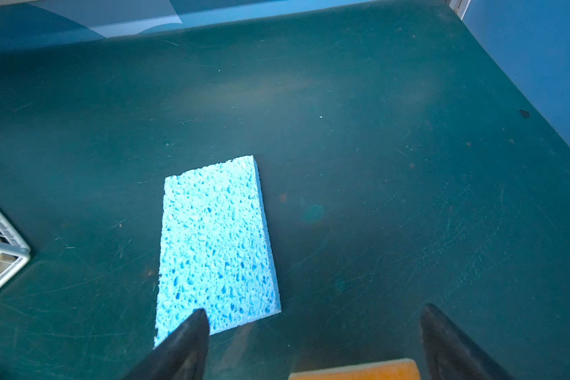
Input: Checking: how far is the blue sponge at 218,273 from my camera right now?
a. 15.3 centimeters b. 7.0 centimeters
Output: a
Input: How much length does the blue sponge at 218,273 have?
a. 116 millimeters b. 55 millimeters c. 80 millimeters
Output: a
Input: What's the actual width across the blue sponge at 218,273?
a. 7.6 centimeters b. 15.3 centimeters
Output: a
